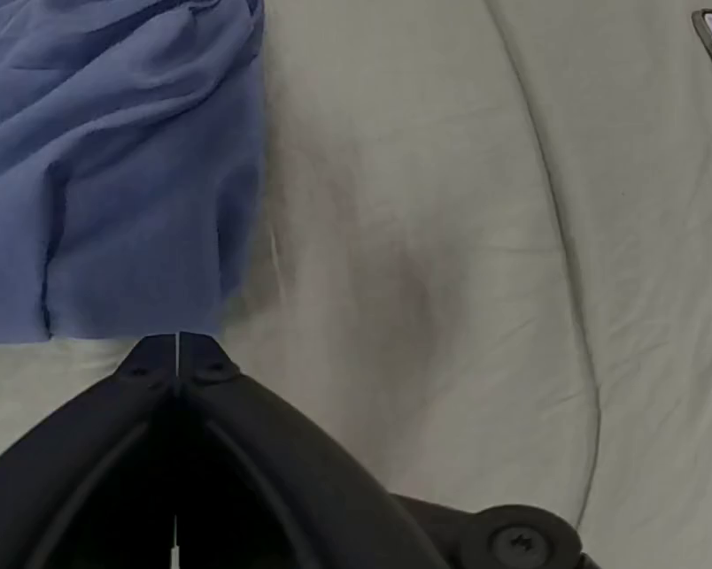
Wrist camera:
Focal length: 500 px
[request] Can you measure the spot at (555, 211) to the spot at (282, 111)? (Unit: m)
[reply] 0.110 meters
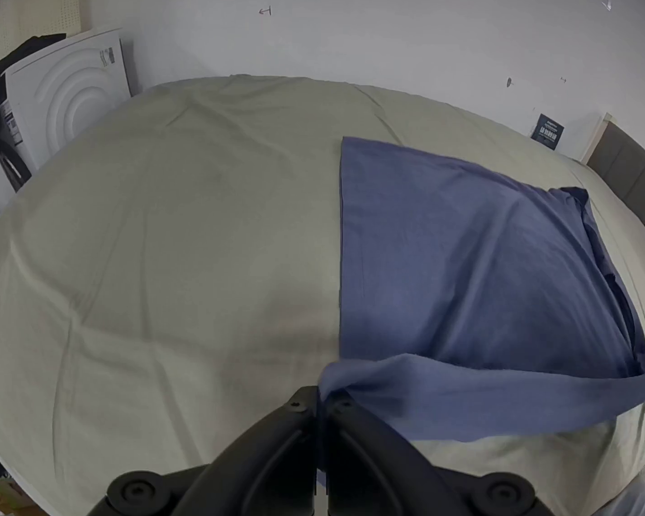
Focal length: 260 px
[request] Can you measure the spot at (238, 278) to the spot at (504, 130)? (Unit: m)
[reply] 0.977 meters
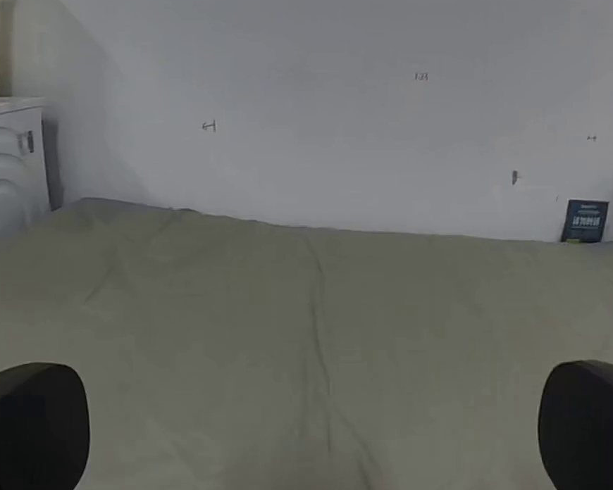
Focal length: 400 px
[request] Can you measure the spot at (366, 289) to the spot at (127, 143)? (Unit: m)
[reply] 0.943 meters
